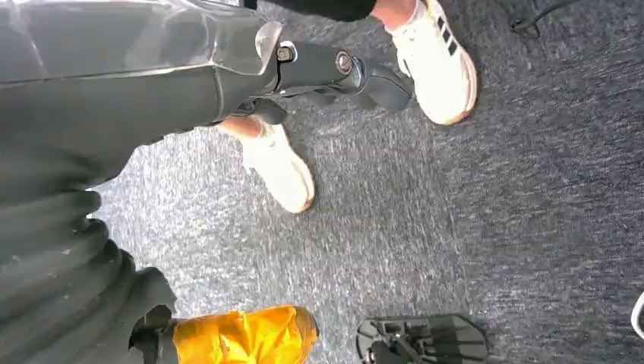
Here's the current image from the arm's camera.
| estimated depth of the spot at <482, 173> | 21in |
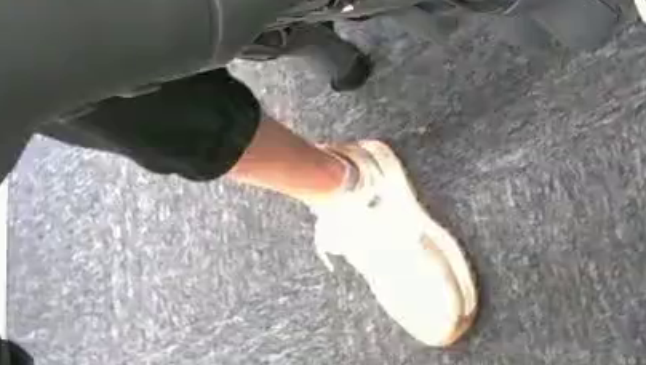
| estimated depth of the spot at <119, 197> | 45in |
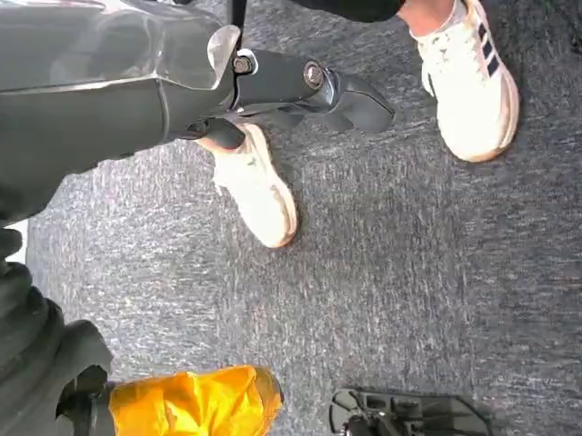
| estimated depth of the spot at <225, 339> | 30in |
